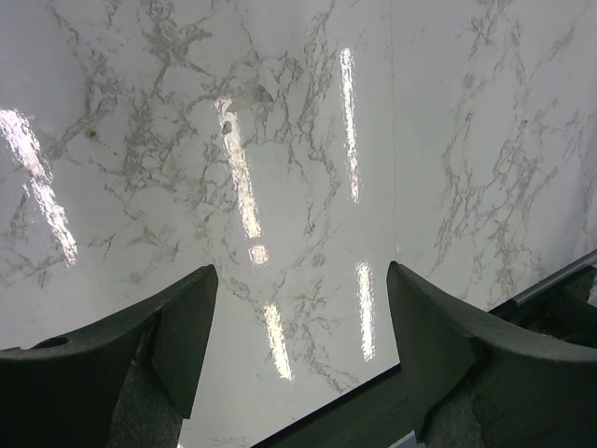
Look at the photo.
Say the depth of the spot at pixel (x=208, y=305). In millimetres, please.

136 millimetres

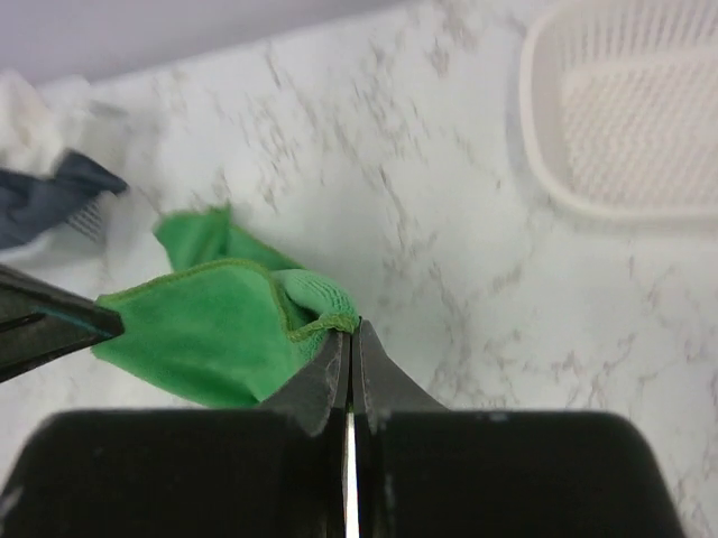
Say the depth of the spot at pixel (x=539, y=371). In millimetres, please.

391 millimetres

